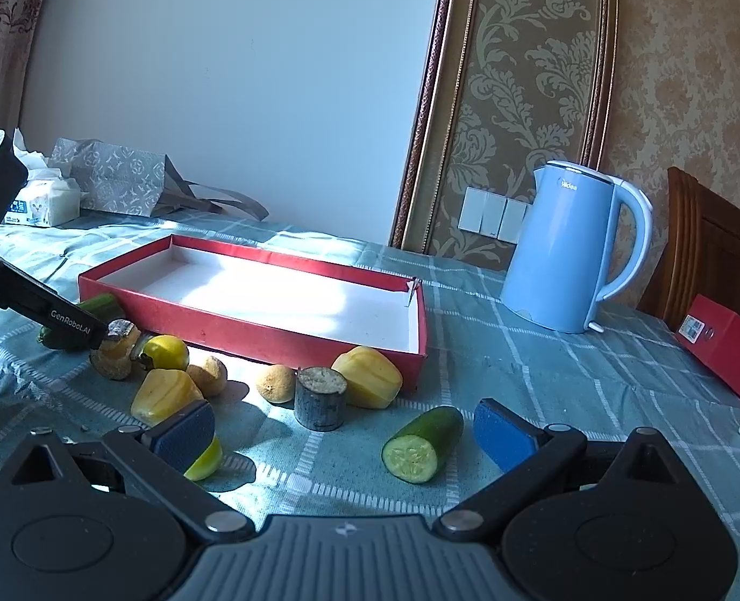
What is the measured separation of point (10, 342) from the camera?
0.23 meters

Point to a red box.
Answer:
(731,347)

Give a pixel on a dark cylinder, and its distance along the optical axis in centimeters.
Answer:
(322, 398), 24.3 centimeters

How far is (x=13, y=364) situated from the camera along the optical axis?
20.8cm

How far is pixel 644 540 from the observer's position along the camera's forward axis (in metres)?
0.04

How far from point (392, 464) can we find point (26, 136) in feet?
4.78

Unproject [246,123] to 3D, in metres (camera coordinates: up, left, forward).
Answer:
(0.414, 0.282, 0.843)

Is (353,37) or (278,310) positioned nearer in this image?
(278,310)

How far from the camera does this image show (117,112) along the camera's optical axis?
847mm

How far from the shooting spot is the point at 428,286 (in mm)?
585

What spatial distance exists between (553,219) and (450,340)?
0.818ft

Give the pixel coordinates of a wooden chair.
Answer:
[714,266]

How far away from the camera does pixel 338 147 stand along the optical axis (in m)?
0.84

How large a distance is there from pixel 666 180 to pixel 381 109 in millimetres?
729

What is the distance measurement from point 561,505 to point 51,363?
1.048 feet

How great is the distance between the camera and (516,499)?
62 mm

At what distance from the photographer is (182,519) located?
0.177ft

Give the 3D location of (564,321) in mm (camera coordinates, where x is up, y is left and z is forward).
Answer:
(-29, -277, 526)

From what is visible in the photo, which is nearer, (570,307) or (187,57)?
(570,307)

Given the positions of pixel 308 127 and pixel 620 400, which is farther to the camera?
pixel 308 127

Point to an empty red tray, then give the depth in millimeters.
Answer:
(241, 334), 296 millimeters

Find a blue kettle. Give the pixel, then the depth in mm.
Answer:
[569, 250], 507 mm
